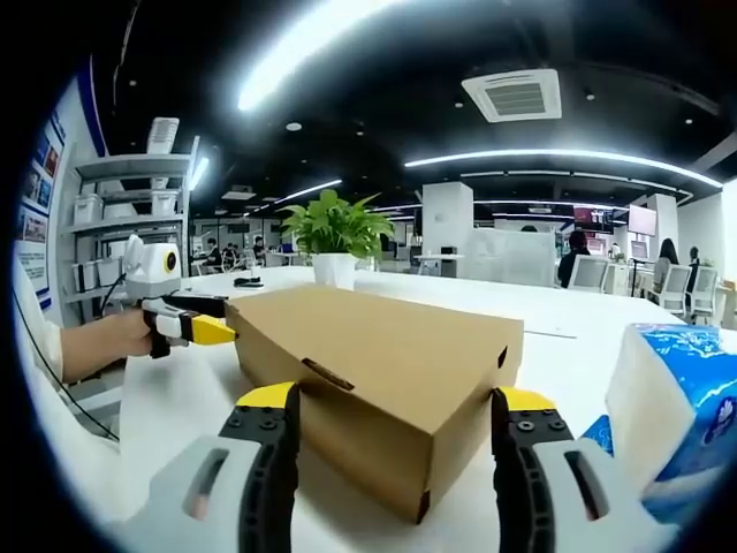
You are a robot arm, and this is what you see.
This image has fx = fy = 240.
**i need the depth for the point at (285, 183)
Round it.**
191 in

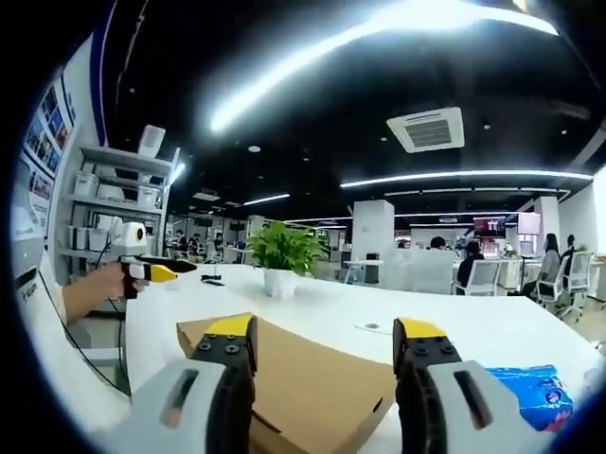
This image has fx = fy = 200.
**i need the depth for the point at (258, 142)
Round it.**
117 in

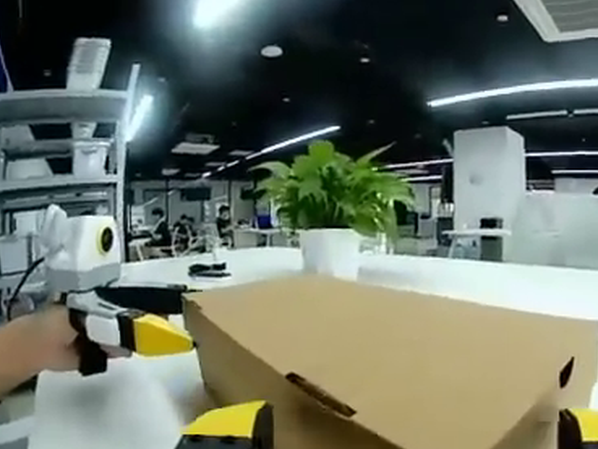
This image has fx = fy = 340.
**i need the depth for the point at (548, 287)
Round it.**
22 in

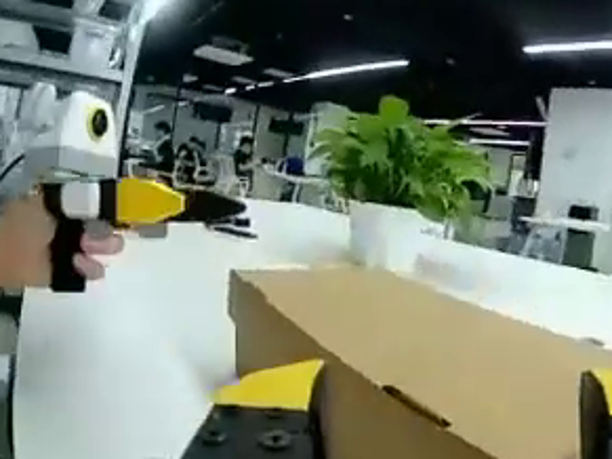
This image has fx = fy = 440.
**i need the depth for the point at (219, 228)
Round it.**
42 in

